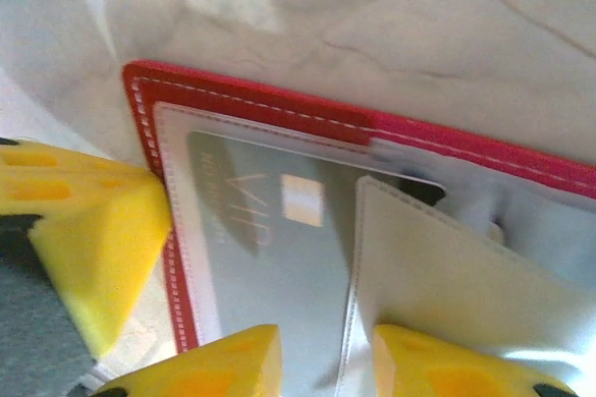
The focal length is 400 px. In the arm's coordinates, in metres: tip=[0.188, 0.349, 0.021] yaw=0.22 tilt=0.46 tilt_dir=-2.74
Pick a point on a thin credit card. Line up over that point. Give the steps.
Thin credit card: pixel (277, 208)
Going straight down, the gripper lands at: (337, 327)
Offset right in the picture ≈ -0.014 m
Offset up in the picture ≈ 0.031 m
Picture right, in the arm's axes = (cos(yaw), sin(yaw)) = (cos(0.22), sin(0.22)) = (0.976, 0.218)
Picture up, in the arm's axes = (-sin(yaw), cos(yaw)) = (-0.218, 0.976)
Move = offset right · picture right + offset up · picture up = -0.014 · (0.976, 0.218) + 0.031 · (-0.218, 0.976) = (-0.020, 0.027) m
New position = tip + move = (0.188, 0.349) + (-0.020, 0.027) = (0.168, 0.376) m
Distance to move = √((-0.020)² + 0.027²) = 0.034 m
Lined up before moving (within 0.02 m)? 0.034 ≥ 0.02, so no
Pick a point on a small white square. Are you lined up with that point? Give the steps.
Small white square: pixel (302, 192)
Going straight down, the gripper lands at: (337, 327)
Offset right in the picture ≈ -0.007 m
Offset up in the picture ≈ 0.036 m
Picture right, in the arm's axes = (cos(yaw), sin(yaw)) = (cos(0.22), sin(0.22)) = (0.976, 0.218)
Picture up, in the arm's axes = (-sin(yaw), cos(yaw)) = (-0.218, 0.976)
Move = offset right · picture right + offset up · picture up = -0.007 · (0.976, 0.218) + 0.036 · (-0.218, 0.976) = (-0.015, 0.034) m
New position = tip + move = (0.188, 0.349) + (-0.015, 0.034) = (0.173, 0.383) m
Distance to move = √((-0.015)² + 0.034²) = 0.037 m
Lined up (within 0.02 m)? 0.037 ≥ 0.02, so no
